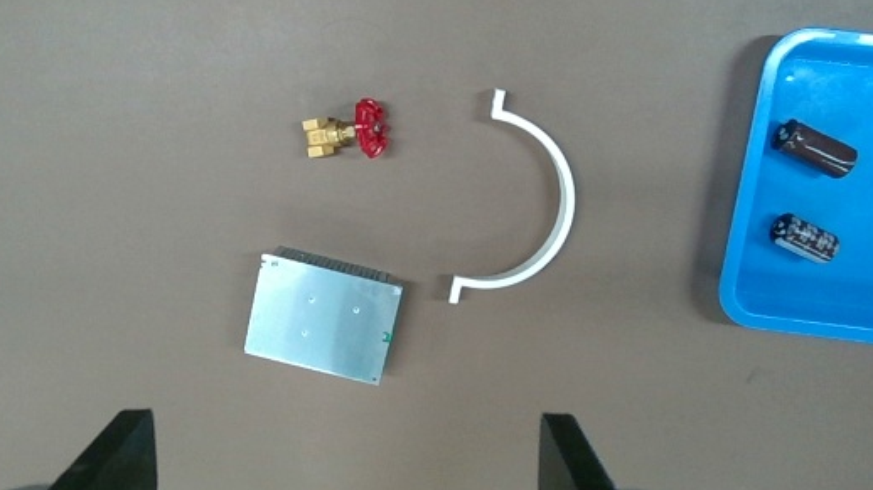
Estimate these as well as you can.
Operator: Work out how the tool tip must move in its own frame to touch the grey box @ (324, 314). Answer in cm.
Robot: left 4.8 cm / down 7.7 cm / forward 42.6 cm
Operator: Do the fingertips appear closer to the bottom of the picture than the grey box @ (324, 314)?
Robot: yes
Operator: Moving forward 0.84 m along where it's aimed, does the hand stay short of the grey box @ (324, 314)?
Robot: no
